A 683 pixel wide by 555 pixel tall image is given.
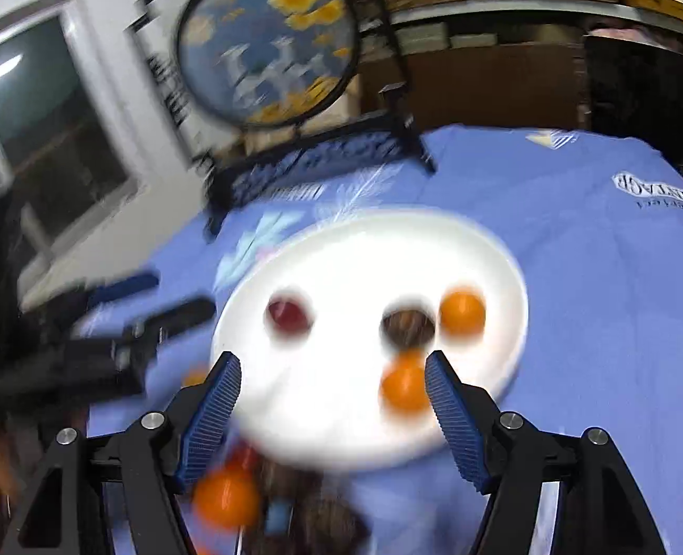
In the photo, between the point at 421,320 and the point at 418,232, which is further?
the point at 418,232

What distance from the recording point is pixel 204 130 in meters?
1.340

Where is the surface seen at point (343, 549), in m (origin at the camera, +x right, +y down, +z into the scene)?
(0.002, 0.146, 0.128)

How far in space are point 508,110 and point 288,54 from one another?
85.0cm

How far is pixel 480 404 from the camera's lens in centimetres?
8.4

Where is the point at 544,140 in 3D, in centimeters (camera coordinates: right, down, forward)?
(35.6, -23.6, 44.6)

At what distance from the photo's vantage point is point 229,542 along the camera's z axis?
15.2 cm

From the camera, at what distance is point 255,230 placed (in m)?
0.473

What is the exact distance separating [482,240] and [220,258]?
353mm

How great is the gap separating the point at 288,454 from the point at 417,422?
0.081 m

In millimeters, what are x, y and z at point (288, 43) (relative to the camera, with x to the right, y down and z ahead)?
(-80, -356, 396)

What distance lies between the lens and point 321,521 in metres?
0.139

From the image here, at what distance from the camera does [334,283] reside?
0.319 meters

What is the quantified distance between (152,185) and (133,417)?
1.276 m

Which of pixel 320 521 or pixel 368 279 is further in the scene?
pixel 368 279

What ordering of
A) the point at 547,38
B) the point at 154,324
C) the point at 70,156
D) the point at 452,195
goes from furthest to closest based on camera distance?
the point at 70,156 > the point at 547,38 > the point at 452,195 > the point at 154,324

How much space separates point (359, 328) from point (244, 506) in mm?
165

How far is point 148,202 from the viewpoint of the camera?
121.8 centimetres

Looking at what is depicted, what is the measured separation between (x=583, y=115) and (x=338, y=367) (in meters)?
1.129

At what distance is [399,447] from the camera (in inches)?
6.08

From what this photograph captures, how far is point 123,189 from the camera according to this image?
1.177 metres

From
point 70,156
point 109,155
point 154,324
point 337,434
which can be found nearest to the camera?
point 154,324

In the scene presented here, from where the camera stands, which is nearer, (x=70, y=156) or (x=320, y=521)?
(x=320, y=521)
